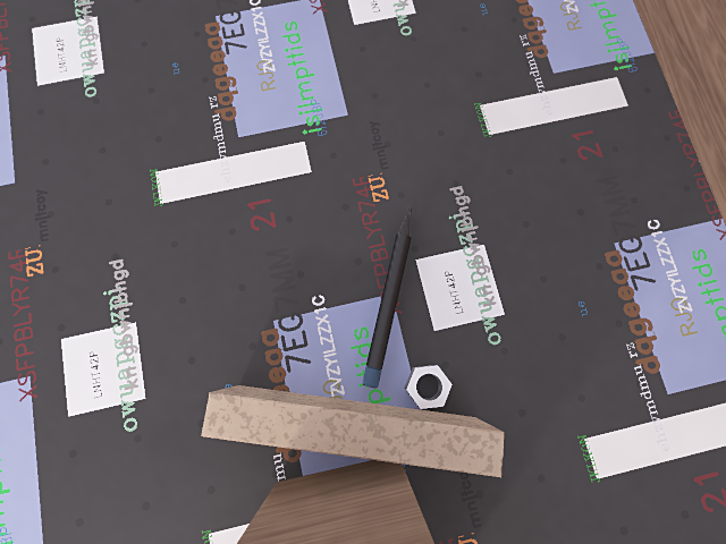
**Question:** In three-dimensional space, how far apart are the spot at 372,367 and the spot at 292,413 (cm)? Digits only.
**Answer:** 7.0

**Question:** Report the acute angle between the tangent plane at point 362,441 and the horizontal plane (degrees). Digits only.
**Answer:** 0

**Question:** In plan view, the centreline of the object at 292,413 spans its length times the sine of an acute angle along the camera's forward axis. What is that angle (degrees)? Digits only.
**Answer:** 7

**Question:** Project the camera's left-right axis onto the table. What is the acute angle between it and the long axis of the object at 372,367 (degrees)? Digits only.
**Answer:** 77

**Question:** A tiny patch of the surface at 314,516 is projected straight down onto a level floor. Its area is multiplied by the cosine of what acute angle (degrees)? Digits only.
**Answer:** 90

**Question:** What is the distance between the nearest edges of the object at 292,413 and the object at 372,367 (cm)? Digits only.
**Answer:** 1.0

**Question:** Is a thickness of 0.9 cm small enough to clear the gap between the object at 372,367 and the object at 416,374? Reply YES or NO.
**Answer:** YES.

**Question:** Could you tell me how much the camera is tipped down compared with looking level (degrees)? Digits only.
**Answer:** 79

